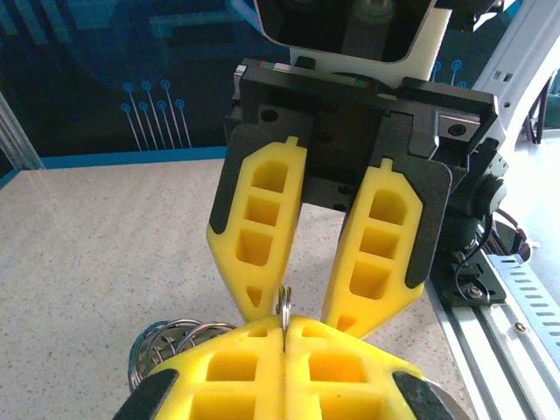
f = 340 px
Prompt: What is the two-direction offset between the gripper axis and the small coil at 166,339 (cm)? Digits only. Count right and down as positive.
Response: [-12.1, 20.4]

